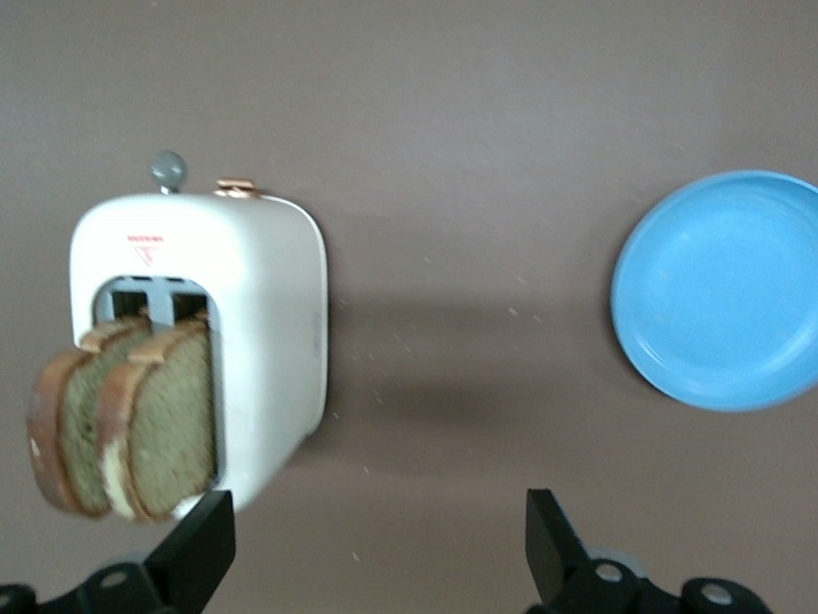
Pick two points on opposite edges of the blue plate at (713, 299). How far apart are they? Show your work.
Real size ≈ 19.8 cm
Edge pixels: (715, 175), (715, 409)
Apparent size = 409 - 175 = 234 px
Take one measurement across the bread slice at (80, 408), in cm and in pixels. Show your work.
Real size ≈ 10.2 cm
Edge pixels: (57, 507), (100, 324)
Apparent size = √((100 - 57)² + (507 - 324)²) = 188 px
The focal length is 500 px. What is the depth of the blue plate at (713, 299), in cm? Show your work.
Depth = focal length × real size / apparent size = 500 × 19.8 / 234 = 42.3 cm
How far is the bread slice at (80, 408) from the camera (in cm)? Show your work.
Depth = focal length × real size / apparent size = 500 × 10.2 / 188 = 27.1 cm
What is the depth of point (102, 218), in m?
0.30
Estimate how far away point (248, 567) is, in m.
0.53
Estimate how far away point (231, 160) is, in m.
0.45
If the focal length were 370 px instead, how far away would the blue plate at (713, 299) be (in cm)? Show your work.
Depth = focal length × real size / apparent size = 370 × 19.8 / 234 = 31.3 cm
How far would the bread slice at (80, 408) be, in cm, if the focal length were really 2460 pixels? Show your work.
Depth = focal length × real size / apparent size = 2460 × 10.2 / 188 = 133.5 cm
